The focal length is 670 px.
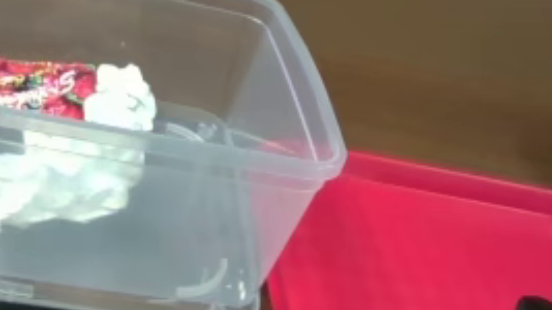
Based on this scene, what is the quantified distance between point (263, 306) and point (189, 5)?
18.2 cm

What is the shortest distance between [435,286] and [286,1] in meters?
0.310

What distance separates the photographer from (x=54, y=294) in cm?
30.2

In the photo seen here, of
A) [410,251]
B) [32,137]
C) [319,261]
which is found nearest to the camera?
[32,137]

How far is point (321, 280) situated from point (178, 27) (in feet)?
0.564

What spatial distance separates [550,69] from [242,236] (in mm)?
529

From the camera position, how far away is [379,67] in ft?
2.139

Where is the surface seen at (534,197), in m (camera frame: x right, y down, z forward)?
(0.184, 0.029, 0.517)

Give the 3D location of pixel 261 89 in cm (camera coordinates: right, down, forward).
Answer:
(-1.0, -4.1, 41.6)

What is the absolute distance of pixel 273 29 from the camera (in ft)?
1.309

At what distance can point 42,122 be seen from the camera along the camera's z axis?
237 mm

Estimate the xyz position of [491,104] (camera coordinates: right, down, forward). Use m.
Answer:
(0.202, -0.050, 0.670)

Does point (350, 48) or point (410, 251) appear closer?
point (410, 251)

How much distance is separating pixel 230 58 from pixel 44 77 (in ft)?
0.391

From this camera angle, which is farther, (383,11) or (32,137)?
(383,11)

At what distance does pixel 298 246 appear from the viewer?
393 millimetres

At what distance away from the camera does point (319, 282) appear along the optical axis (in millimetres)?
376

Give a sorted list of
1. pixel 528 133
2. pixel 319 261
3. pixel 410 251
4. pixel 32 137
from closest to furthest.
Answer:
pixel 32 137
pixel 319 261
pixel 410 251
pixel 528 133

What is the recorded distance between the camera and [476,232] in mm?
470

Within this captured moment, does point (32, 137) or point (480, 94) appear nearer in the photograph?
point (32, 137)

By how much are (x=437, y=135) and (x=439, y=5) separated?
147 mm

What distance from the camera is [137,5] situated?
397 millimetres

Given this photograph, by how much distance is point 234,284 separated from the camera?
31.7cm
